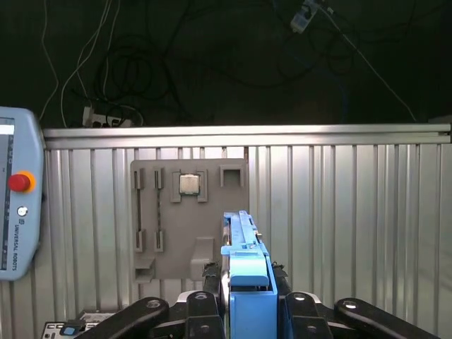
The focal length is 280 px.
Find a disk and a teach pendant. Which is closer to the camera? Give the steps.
Disk: pixel (244, 247), depth ~ 15.6 cm
Teach pendant: pixel (14, 205), depth ~ 46.5 cm
Depths: 15.6 < 46.5
Answer: disk
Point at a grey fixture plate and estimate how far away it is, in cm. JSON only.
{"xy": [212, 212], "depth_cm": 49.6}
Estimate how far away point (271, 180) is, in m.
0.505
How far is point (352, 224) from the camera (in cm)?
51.0
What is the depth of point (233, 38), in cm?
127.9
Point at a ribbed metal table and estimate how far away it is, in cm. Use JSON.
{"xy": [353, 212], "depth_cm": 50.9}
